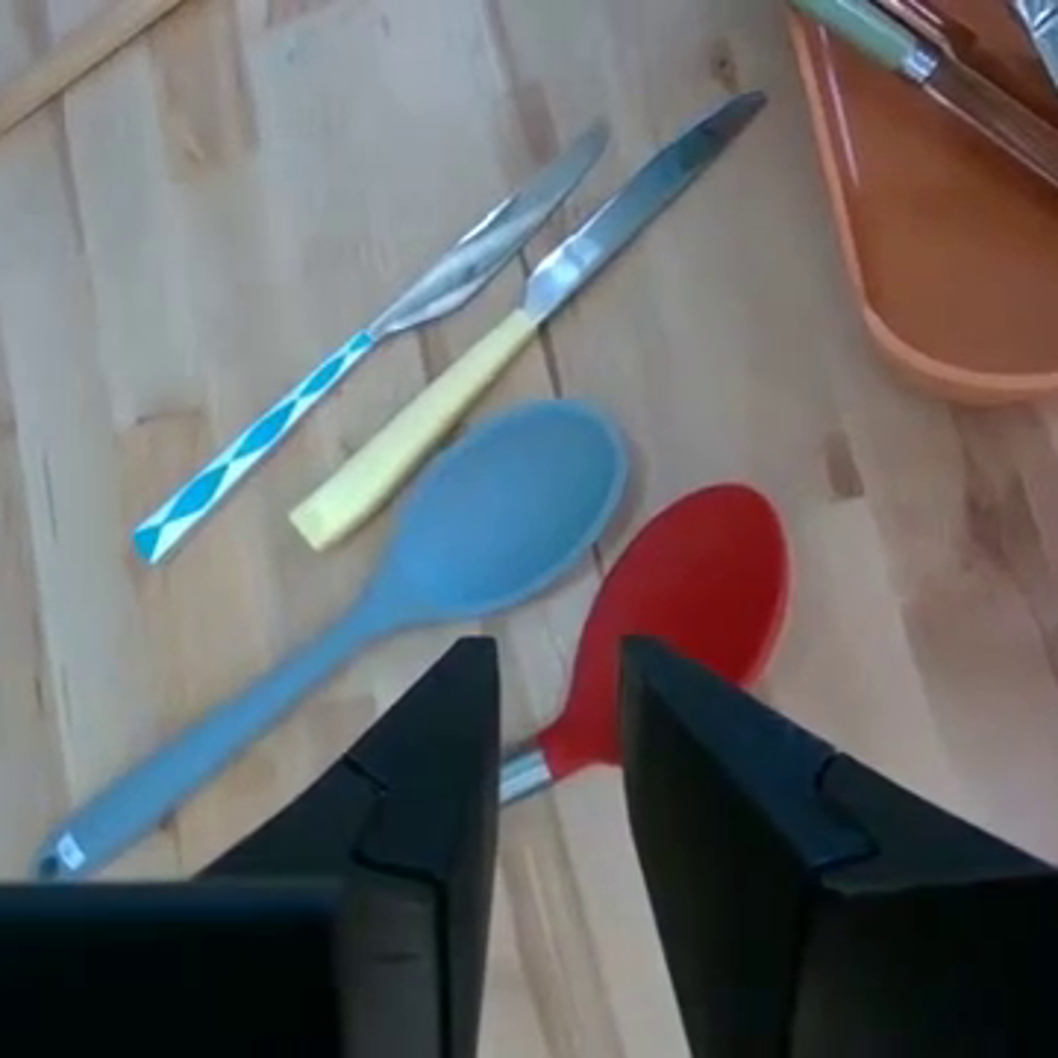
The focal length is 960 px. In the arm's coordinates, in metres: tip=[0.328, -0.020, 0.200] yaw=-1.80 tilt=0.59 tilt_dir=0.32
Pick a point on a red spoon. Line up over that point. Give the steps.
Red spoon: pixel (680, 601)
Where the gripper would land: (736, 669)
Gap right in the image ≈ -0.013 m
Gap up in the image ≈ 0.020 m
Image right, in the arm's axes = (cos(yaw), sin(yaw)) = (cos(-1.80), sin(-1.80)) = (-0.227, -0.974)
Image up, in the arm's axes = (-sin(yaw), cos(yaw)) = (0.974, -0.227)
Move = gap right * image right + gap up * image up = -0.013 * (-0.227, -0.974) + 0.020 * (0.974, -0.227) = (0.022, 0.008) m
New position = tip + move = (0.328, -0.020) + (0.022, 0.008) = (0.350, -0.012) m
Length of the move = sqrt(0.022^2 + 0.008^2) = 0.023 m
Lined up before the move (within 0.02 m)? 0.023 >= 0.02, so no
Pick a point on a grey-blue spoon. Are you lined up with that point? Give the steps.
Grey-blue spoon: pixel (433, 574)
Where the gripper would land: (736, 669)
Gap right in the image ≈ -0.096 m
Gap up in the image ≈ 0.031 m
Image right, in the arm's axes = (cos(yaw), sin(yaw)) = (cos(-1.80), sin(-1.80)) = (-0.227, -0.974)
Image up, in the arm's axes = (-sin(yaw), cos(yaw)) = (0.974, -0.227)
Move = gap right * image right + gap up * image up = -0.096 * (-0.227, -0.974) + 0.031 * (0.974, -0.227) = (0.052, 0.086) m
New position = tip + move = (0.328, -0.020) + (0.052, 0.086) = (0.380, 0.066) m
Length of the move = sqrt(0.052^2 + 0.086^2) = 0.100 m
Lined up (within 0.02 m)? 0.100 >= 0.02, so no
